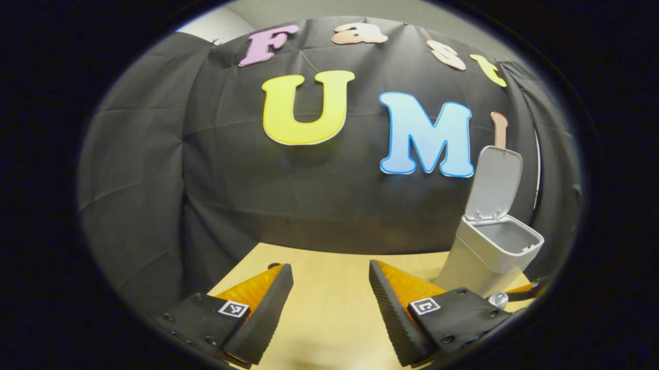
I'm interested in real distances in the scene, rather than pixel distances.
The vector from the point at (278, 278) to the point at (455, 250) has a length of forty centimetres.
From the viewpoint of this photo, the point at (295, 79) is fifty-two centimetres away.
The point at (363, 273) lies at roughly fifty-one centimetres from the camera.
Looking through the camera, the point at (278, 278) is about eleven centimetres away.
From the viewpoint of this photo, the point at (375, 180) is fifty-six centimetres away.
